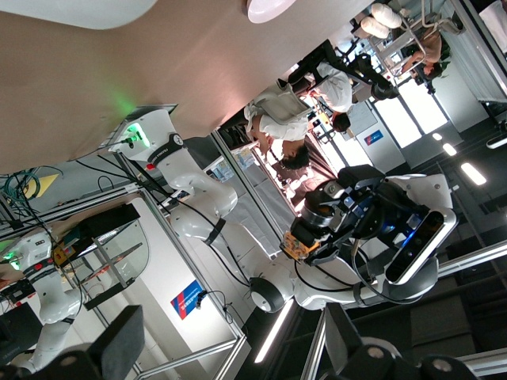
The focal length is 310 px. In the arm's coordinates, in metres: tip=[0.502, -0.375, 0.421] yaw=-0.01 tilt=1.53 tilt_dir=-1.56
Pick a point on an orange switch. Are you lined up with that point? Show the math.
Orange switch: pixel (297, 247)
Going straight down, the gripper lands: above the picture
Offset right in the picture ≈ 0.040 m
Offset up in the picture ≈ -0.349 m
Picture right, in the arm's axes = (cos(yaw), sin(yaw)) = (cos(-0.01), sin(-0.01)) = (1.000, -0.010)
Picture up, in the arm's axes = (-sin(yaw), cos(yaw)) = (0.010, 1.000)
Move = offset right * picture right + offset up * picture up = 0.040 * (1.000, -0.010) + (-0.349) * (0.010, 1.000) = (0.037, -0.349) m
Target = tip + move = (0.502, -0.375) + (0.037, -0.349) = (0.539, -0.724) m
Length of the move = sqrt(0.037^2 + (-0.349)^2) = 0.351 m
Lined up (within 0.02 m)? 0.351 >= 0.02, so no
